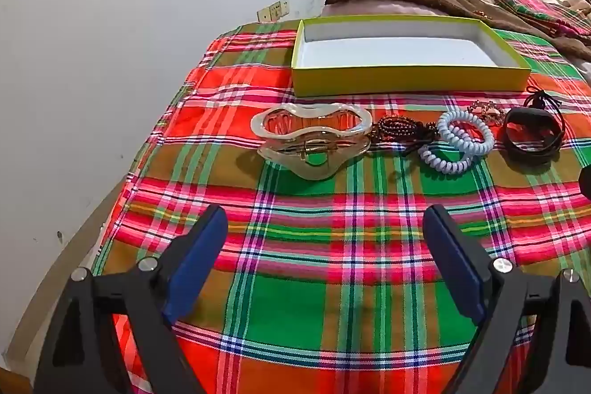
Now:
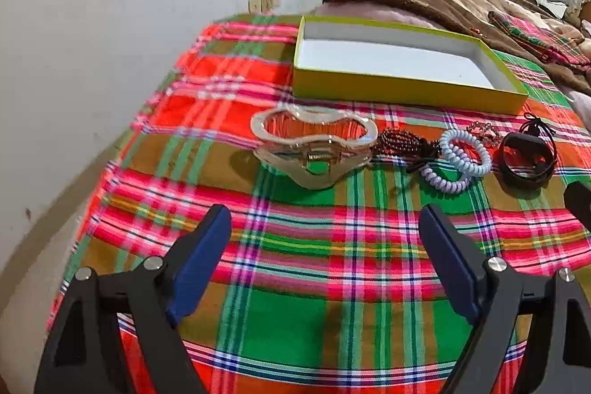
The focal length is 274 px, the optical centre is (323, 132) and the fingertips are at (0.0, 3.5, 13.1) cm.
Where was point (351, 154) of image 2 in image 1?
[350, 144]
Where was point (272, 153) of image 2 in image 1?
[275, 150]
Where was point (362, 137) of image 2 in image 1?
[357, 125]
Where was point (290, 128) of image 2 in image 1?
[289, 124]
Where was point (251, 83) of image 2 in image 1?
[255, 88]
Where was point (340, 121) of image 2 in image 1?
[336, 113]
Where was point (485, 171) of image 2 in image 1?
[487, 149]
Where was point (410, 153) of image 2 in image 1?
[408, 138]
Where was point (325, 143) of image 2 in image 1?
[319, 134]
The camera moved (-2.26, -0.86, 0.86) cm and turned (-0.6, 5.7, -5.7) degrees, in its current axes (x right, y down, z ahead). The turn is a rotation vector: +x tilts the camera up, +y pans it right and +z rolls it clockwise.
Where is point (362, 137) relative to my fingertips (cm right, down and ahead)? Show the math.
Same point in image 1: (357, 125)
Lens distortion: small
With the camera's turn undone = (357, 125) rotated by (0.6, -5.7, 5.7) degrees = (330, 124)
Disparity in x = 330 - 362 = -32 px
Pixels from centre = 330 - 323 = 7 px
Depth = (focal length · move right - pixels from centre · move ahead) / disparity = (274 · (-2.26) - 7 · 0.86) / (-32) = (-619.24 - 6.02) / (-32) = -625.26 / (-32) = 19.5 cm
Right of the camera = (x - centre x) · depth / focal length = (362 - 323) · 19.5 / 274 = 2.8 cm
Down from the camera = (y - centre y) · depth / focal length = (137 - 132) · 19.5 / 274 = 0.4 cm
Offset = (right, down, depth) - fingertips = (2.8, 0.4, 19.5) - (0.0, 3.5, 13.1) = (2.8, -3.1, 6.4) cm
Between the fingers? no
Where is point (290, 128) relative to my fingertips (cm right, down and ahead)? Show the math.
Same point in image 1: (289, 124)
Lens distortion: small
With the camera's turn undone = (289, 124) rotated by (0.6, -5.7, 5.7) degrees = (262, 116)
Disparity in x = 262 - 290 = -28 px
Pixels from centre = 262 - 323 = -61 px
Depth = (focal length · move right - pixels from centre · move ahead) / disparity = (274 · (-2.26) - (-61) · 0.86) / (-28) = (-619.24 - (-52.46)) / (-28) = -566.78 / (-28) = 20.2 cm
Right of the camera = (x - centre x) · depth / focal length = (290 - 323) · 20.2 / 274 = -2.4 cm
Down from the camera = (y - centre y) · depth / focal length = (128 - 132) · 20.2 / 274 = -0.3 cm
Offset = (right, down, depth) - fingertips = (-2.4, -0.3, 20.2) - (0.0, 3.5, 13.1) = (-2.4, -3.8, 7.1) cm
Between the fingers? no
